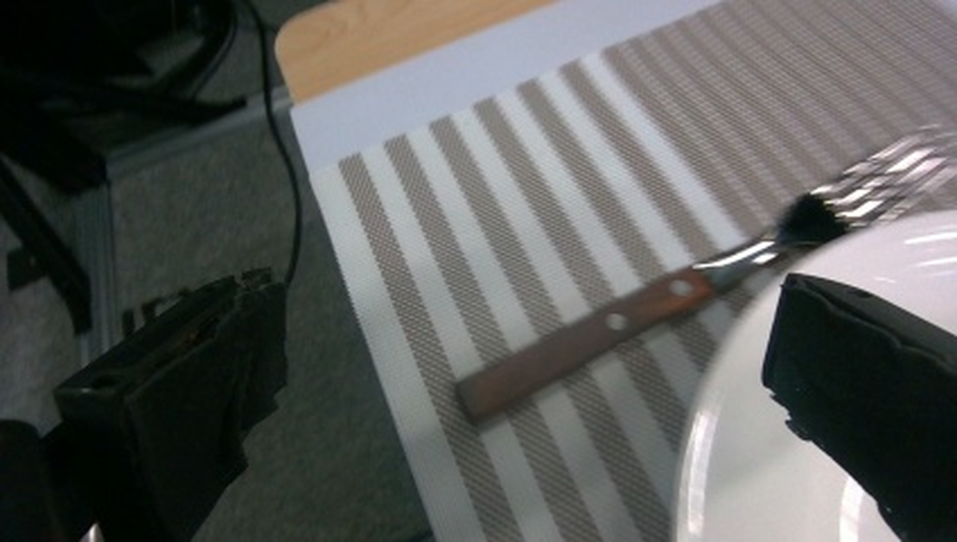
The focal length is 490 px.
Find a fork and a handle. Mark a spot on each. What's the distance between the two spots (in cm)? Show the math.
Fork: at (881, 186), depth ~ 19.3 cm
Handle: at (497, 389), depth ~ 17.5 cm
Offset in the image plane ~ 17.1 cm
Depth offset = 19.3 - 17.5 = 1.8 cm
Distance = sqrt(offset in the image plane**2 + depth offset**2) = sqrt(17.1**2 + 1.8**2) = 17.2 cm
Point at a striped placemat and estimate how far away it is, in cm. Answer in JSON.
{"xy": [513, 213], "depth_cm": 20.5}
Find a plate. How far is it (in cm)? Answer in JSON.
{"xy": [766, 491], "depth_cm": 13.1}
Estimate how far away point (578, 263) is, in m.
0.193
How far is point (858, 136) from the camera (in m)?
0.203
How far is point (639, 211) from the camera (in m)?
0.200
